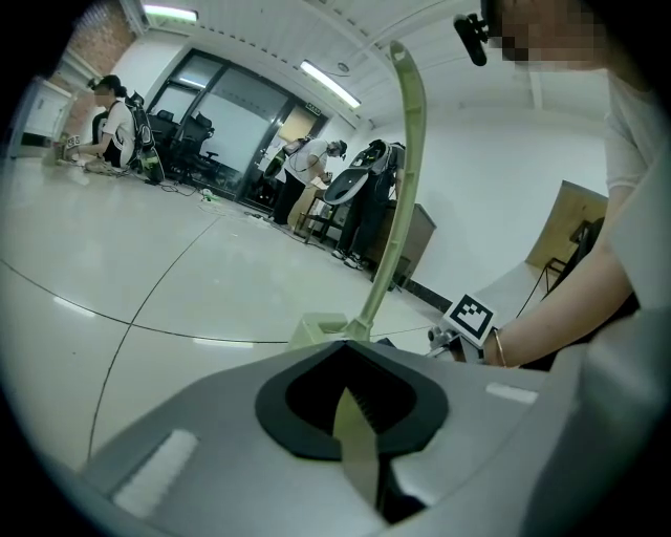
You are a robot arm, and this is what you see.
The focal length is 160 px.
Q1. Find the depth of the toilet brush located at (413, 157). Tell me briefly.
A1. Roughly 0.13 m from the viewpoint.

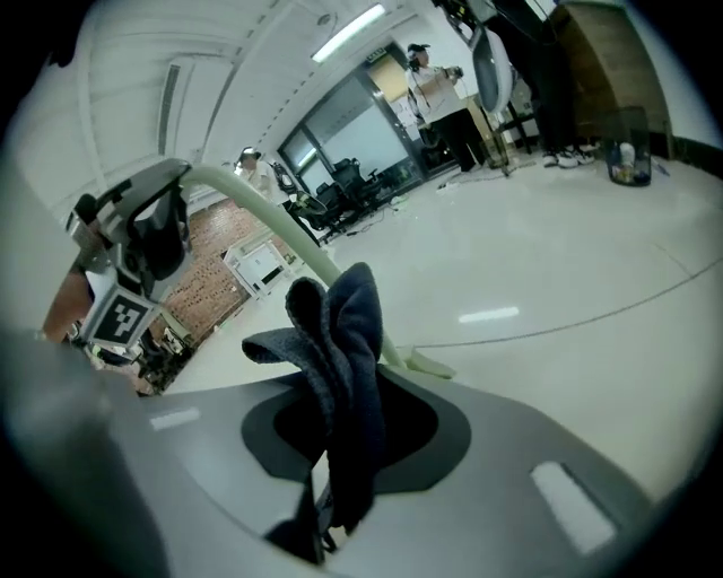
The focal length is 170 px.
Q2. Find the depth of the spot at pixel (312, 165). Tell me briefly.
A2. Roughly 3.42 m from the viewpoint.

